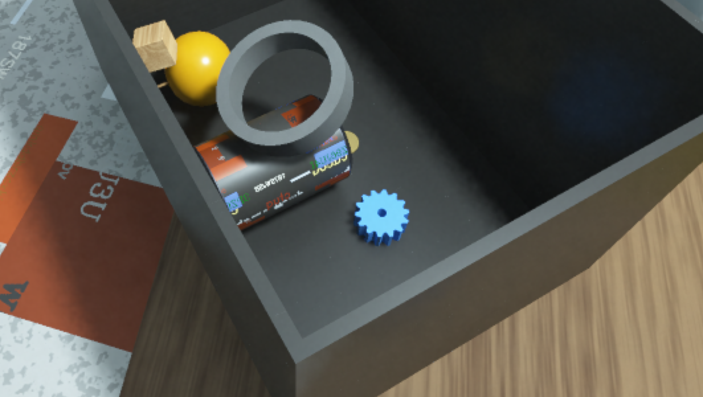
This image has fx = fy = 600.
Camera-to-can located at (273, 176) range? Approx. 43.5 centimeters
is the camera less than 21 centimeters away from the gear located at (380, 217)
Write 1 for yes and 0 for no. 0
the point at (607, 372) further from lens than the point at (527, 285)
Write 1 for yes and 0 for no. 1
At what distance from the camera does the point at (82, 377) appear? Approx. 41.9 centimeters
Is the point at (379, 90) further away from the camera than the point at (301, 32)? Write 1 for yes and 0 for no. 1
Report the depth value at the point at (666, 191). Approx. 37.8 centimeters
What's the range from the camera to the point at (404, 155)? Approx. 52.9 centimeters
